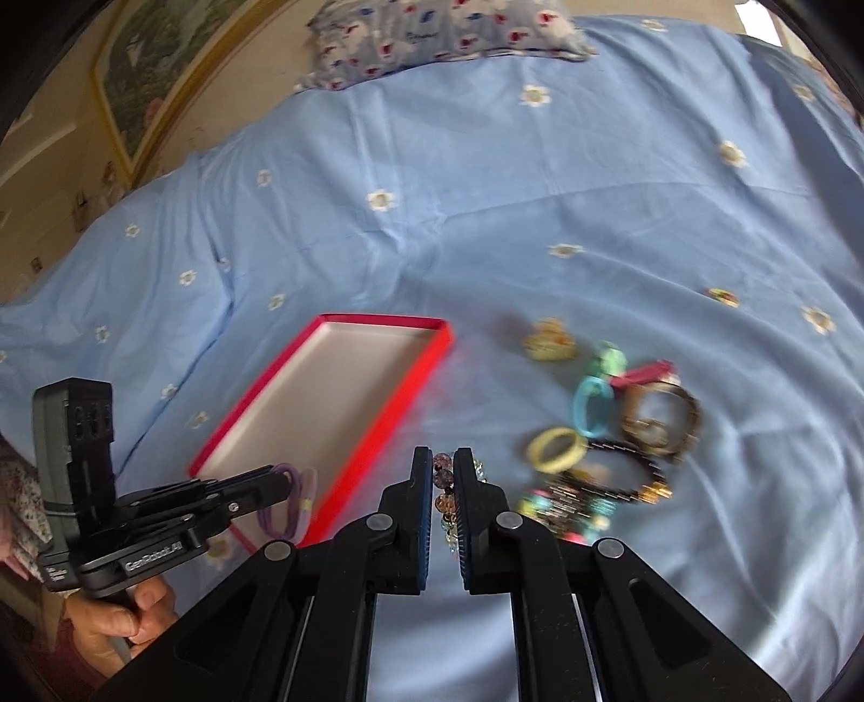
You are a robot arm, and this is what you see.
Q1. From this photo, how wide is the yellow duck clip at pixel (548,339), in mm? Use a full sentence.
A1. The span of the yellow duck clip at pixel (548,339) from edge to edge is 43 millimeters.

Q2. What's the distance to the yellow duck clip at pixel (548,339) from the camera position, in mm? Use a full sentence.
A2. Looking through the camera, the yellow duck clip at pixel (548,339) is about 268 millimeters away.

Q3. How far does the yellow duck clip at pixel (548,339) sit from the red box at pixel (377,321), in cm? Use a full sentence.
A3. In the real scene, the red box at pixel (377,321) and the yellow duck clip at pixel (548,339) are separated by 21.2 centimeters, point to point.

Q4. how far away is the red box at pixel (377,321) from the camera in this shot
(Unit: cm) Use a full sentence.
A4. The distance from the camera to the red box at pixel (377,321) is 39.5 centimeters.

